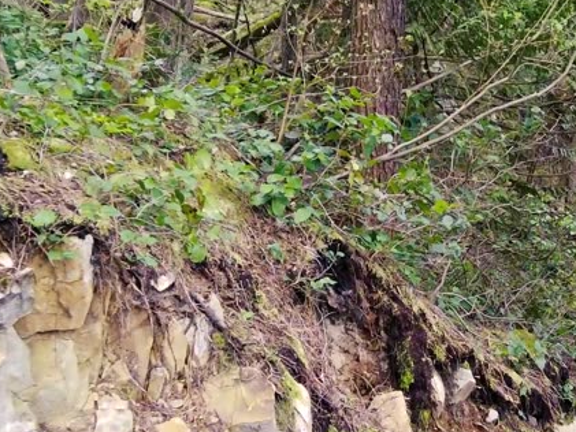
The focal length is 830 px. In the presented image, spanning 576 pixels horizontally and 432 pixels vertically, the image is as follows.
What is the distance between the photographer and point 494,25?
772cm

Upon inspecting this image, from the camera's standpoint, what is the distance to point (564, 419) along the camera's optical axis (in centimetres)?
636

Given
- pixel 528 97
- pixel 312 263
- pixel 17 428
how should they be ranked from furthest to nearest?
pixel 528 97 > pixel 312 263 > pixel 17 428

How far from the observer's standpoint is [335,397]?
4915 millimetres

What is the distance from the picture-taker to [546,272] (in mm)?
7563

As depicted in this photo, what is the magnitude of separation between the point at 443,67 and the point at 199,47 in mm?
2400

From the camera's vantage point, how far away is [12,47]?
571cm

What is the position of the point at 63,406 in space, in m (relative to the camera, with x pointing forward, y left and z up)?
(3.95, 0.94, -0.83)

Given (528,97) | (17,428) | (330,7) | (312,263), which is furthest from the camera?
(330,7)

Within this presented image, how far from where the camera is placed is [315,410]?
477cm

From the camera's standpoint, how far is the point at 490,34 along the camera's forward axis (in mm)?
7339

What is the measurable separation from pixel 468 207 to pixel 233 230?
8.07 feet

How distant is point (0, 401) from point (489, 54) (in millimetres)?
5198

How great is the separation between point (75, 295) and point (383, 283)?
2178mm

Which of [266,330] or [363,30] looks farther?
[363,30]

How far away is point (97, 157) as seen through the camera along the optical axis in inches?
179

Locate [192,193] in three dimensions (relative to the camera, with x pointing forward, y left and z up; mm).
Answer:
(4688, 479, 125)

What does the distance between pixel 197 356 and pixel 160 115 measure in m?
1.52

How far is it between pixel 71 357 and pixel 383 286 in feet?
7.29

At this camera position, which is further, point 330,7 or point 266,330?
point 330,7

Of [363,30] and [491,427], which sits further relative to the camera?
[363,30]

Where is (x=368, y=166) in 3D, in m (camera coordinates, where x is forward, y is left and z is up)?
(5.78, -0.58, 0.35)

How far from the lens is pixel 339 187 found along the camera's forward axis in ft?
18.7
